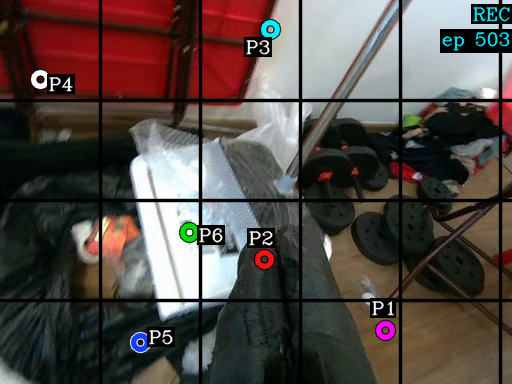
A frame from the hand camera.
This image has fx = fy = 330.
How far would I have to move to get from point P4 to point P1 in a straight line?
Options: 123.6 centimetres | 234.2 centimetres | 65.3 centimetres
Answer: 123.6 centimetres
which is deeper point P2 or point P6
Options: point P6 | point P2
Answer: point P6
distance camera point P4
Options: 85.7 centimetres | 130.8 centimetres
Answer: 85.7 centimetres
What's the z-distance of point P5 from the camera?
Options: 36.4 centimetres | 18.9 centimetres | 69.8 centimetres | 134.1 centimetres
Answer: 69.8 centimetres
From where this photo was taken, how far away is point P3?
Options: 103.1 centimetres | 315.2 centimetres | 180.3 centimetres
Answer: 103.1 centimetres
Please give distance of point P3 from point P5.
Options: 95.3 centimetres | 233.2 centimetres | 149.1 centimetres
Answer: 95.3 centimetres
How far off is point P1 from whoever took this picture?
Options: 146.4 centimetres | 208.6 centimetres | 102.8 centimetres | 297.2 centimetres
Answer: 102.8 centimetres
